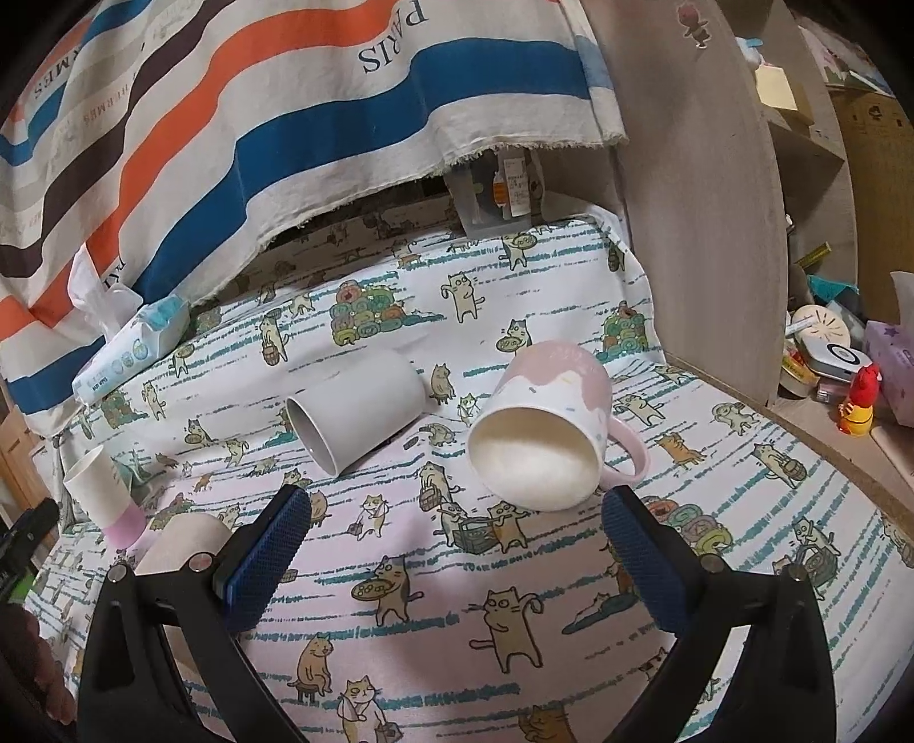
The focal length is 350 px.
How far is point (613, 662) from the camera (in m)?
0.110
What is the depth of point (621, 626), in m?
0.125
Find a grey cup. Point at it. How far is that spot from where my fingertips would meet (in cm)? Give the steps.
Where the fingertips would meet: at (459, 482), depth: about 12.9 cm
Grey cup: at (357, 409), depth: about 27.9 cm
Ahead = object depth - fingertip depth = 27.9 - 12.9 = 15.0 cm
Right of the fingertips: about -8.2 cm
Down from the fingertips: about -1.7 cm
Straight-line distance = sqrt(ahead^2 + right^2 + down^2) = sqrt(15.0^2 + (-8.2)^2 + (-1.7)^2) = 17.2 cm
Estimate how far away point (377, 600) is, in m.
0.172
